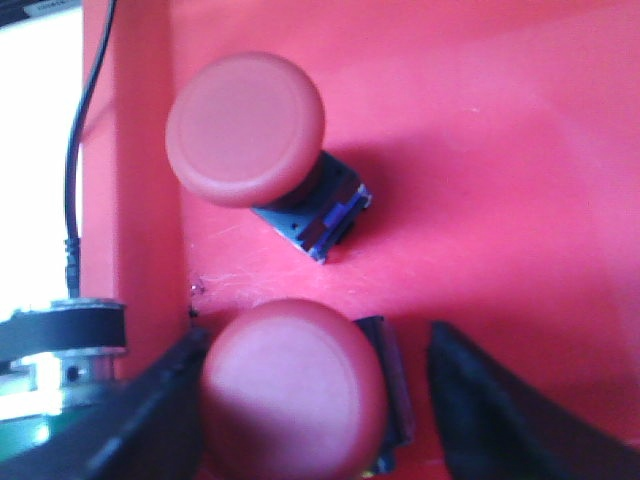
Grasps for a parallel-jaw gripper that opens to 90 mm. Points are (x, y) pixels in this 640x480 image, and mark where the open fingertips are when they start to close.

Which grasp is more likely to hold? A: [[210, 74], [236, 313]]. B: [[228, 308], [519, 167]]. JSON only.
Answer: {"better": "A", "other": "slips"}

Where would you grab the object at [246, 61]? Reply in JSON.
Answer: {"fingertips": [[189, 236], [362, 107]]}

